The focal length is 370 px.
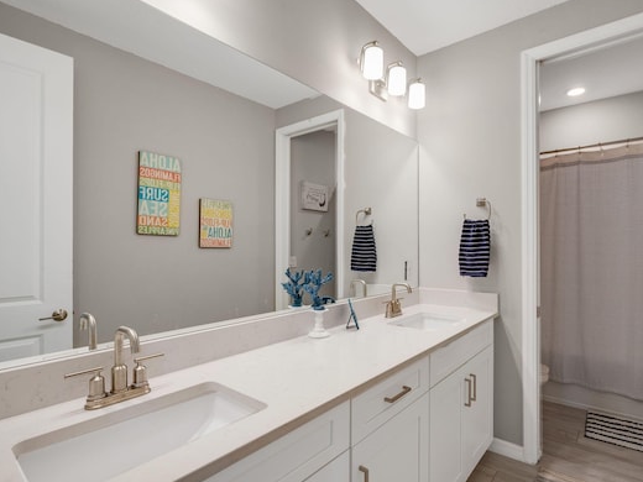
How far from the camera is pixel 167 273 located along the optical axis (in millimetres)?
1215

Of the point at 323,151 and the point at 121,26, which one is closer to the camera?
the point at 121,26

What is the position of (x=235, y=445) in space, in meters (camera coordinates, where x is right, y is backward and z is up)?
(-0.16, -0.72, -0.39)

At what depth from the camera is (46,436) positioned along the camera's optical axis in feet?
2.62

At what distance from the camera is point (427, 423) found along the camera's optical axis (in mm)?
1377

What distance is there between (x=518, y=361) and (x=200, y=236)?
186 centimetres

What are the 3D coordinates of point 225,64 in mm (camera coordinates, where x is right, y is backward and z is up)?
(-344, -1381, 643)

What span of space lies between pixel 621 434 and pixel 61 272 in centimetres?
317

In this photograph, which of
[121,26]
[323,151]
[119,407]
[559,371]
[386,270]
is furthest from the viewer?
[559,371]

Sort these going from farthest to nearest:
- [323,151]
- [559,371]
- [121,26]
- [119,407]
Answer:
[559,371] → [323,151] → [121,26] → [119,407]

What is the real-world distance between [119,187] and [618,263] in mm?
3112

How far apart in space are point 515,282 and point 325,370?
144 cm

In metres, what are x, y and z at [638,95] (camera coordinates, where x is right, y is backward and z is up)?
(2.58, -2.82, 1.18)

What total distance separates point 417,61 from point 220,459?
8.74 feet

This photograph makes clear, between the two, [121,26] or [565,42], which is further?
[565,42]

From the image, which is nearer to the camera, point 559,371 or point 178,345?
point 178,345

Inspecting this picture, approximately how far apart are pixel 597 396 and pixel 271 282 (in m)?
2.73

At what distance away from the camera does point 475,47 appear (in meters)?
2.27

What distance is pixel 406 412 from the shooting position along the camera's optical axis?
49.1 inches

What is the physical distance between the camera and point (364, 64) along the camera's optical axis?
2.00 meters

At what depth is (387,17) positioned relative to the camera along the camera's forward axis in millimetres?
2157

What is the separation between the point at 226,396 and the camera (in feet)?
3.38

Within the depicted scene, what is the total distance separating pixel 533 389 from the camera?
1.98 m
